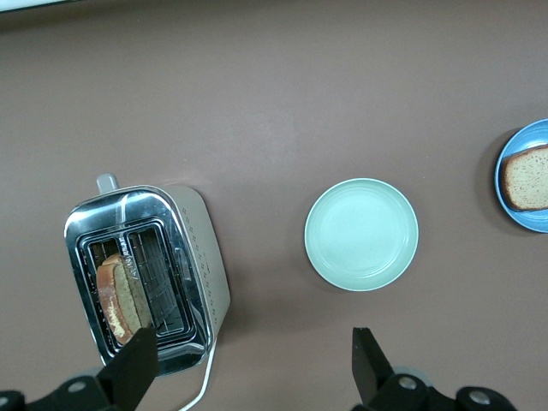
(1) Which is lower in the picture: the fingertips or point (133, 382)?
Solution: Point (133, 382)
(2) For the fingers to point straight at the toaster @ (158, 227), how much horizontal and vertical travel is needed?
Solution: 137 mm to the left; 18 mm up
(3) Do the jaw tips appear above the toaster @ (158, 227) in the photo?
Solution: No
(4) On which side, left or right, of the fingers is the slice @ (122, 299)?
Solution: Left
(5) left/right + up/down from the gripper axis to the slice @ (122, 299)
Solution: 171 mm to the left; 63 mm down
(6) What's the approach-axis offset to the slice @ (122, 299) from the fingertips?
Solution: Roughly 219 mm
